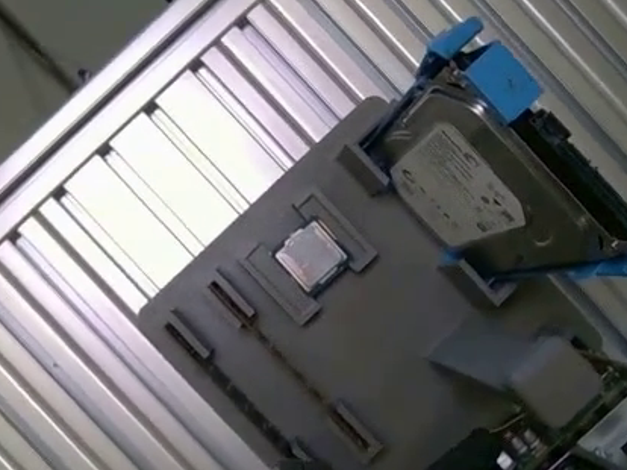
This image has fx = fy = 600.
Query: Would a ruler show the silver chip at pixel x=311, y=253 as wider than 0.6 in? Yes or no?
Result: Yes
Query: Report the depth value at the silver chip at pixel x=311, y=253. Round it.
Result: I'd estimate 0.36 m.
